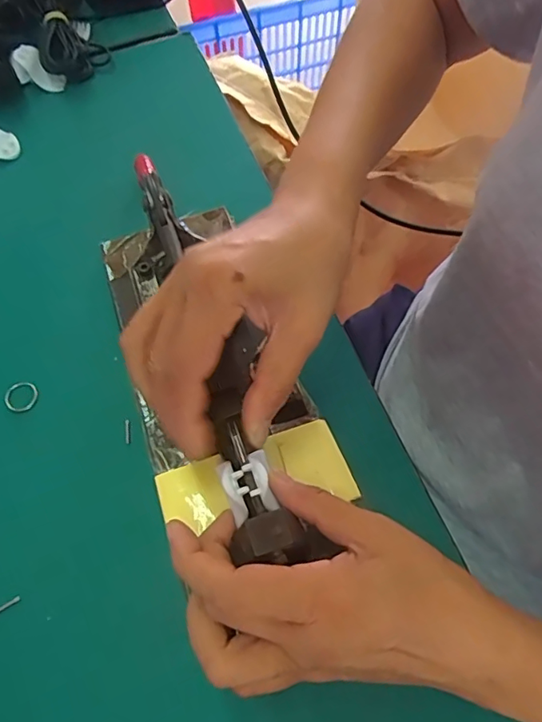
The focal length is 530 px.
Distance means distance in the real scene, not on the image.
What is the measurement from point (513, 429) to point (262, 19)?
1.131 meters

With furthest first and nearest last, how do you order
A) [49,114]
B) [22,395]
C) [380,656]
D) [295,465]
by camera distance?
[49,114] → [22,395] → [295,465] → [380,656]

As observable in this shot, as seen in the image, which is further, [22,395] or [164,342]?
[22,395]

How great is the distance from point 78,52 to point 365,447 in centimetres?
42.7

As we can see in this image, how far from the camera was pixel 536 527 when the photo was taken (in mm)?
309

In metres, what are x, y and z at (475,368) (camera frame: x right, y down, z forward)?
(0.123, 0.005, 0.325)

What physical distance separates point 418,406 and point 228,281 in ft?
0.729

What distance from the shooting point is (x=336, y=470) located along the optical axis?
1.012 ft

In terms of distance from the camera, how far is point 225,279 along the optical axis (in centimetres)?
23.2

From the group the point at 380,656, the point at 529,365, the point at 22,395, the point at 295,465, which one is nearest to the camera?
the point at 380,656

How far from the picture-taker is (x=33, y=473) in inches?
12.50

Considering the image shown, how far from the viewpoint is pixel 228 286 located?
232mm

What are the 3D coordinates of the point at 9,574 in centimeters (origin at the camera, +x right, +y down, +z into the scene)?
(-14.6, 12.0, 28.9)

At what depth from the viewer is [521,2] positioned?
293mm

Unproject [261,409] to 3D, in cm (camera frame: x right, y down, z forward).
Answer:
(-0.5, 2.4, 26.0)

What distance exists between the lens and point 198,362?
238 mm

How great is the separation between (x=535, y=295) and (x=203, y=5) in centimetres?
147.0

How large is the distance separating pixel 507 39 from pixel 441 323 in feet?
0.543

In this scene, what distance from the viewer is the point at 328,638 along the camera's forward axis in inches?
8.56

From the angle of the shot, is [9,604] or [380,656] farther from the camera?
[9,604]

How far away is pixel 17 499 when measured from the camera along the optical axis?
0.307m

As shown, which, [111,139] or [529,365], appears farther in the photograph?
[111,139]

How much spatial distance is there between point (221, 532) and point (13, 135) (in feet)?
1.241
